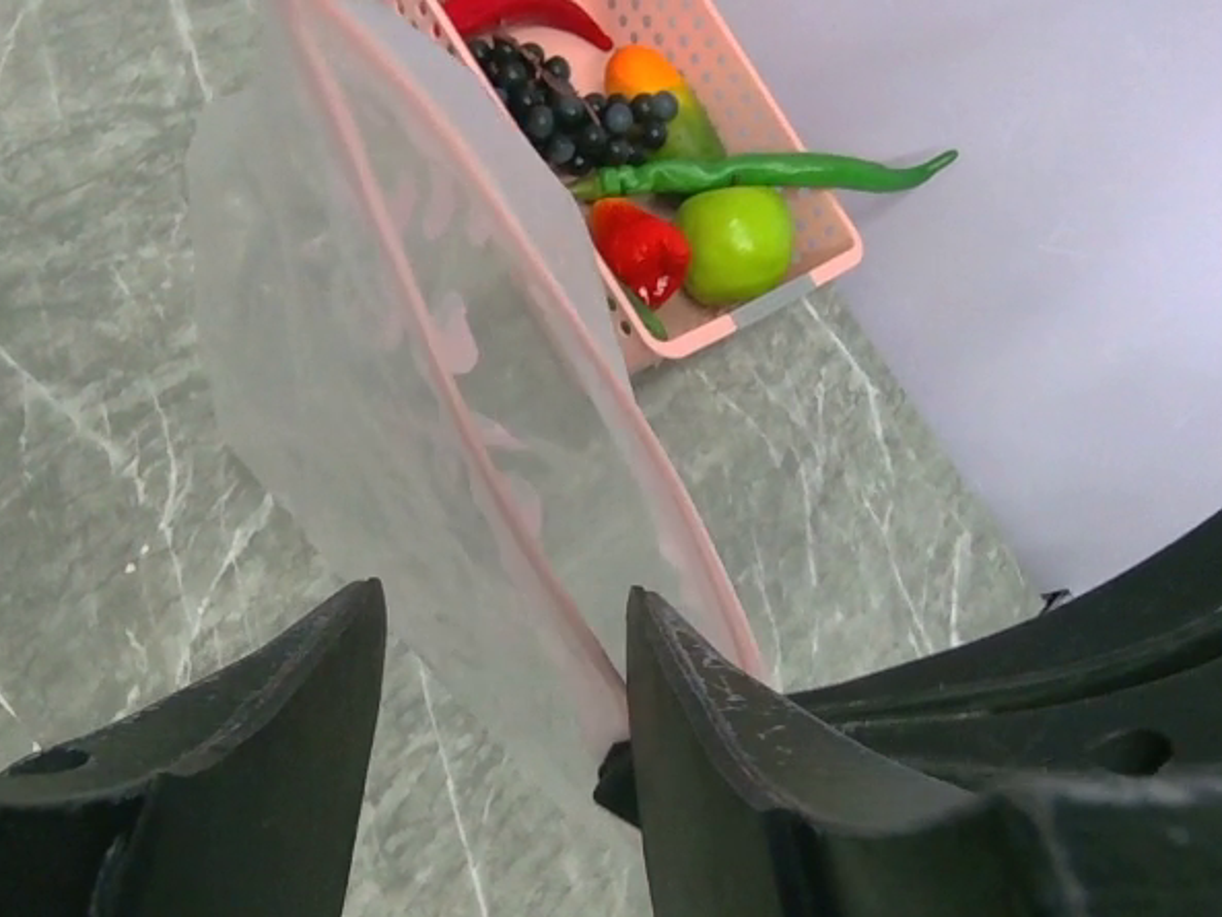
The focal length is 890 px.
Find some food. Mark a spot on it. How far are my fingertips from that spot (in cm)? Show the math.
Where the fingertips would meet: pixel (505, 604), depth ≈ 14.9 cm
Food: pixel (738, 246), depth ≈ 54.3 cm
Ahead = object depth - fingertip depth = 54.3 - 14.9 = 39.4 cm
Right of the fingertips ≈ 12.7 cm
Down from the fingertips ≈ -17.3 cm
Distance = √(ahead² + right² + down²) = √(39.4² + 12.7² + (-17.3)²) = 44.9 cm
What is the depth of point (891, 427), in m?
0.658
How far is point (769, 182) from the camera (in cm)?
56.1
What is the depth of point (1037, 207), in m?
0.565
